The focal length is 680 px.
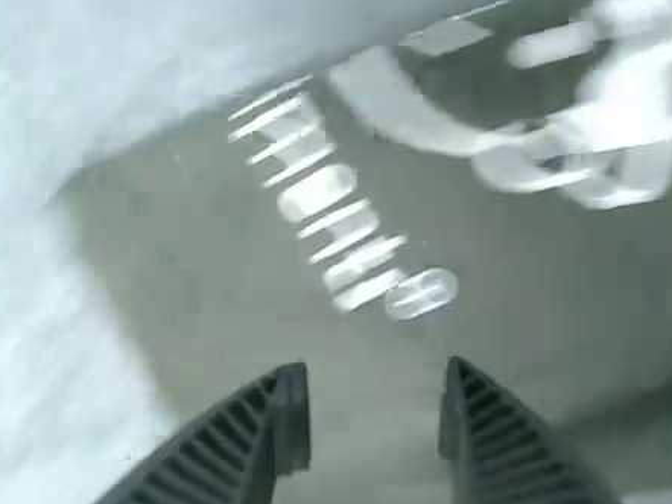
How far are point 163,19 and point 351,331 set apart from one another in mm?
111

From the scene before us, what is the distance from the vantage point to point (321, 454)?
22.8 centimetres

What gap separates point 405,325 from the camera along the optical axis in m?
0.217

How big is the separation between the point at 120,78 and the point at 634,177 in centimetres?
15.7

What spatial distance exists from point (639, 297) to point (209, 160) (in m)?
0.139

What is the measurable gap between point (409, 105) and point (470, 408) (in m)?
0.114

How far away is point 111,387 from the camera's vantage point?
0.754 ft

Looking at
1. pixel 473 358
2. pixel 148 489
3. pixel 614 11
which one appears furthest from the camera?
pixel 473 358

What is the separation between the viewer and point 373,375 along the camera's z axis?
0.221 m

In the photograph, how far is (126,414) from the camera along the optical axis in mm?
231

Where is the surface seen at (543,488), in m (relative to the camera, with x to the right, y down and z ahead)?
(0.029, 0.033, 0.094)

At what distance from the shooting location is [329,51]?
205mm

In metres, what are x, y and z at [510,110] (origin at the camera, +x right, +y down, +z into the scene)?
(0.051, -0.042, 0.203)

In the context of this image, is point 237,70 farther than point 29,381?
No

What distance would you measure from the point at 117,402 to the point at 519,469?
6.55 inches

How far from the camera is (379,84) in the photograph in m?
0.205

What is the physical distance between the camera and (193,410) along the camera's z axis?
0.229 meters

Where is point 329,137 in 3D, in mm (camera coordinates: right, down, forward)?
(-2, -35, 209)

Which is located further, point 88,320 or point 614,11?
point 88,320

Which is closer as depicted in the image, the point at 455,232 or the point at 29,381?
the point at 455,232

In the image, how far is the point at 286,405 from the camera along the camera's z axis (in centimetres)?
11.8

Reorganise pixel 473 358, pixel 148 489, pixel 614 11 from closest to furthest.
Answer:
1. pixel 148 489
2. pixel 614 11
3. pixel 473 358

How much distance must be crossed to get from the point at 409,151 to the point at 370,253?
0.034 meters
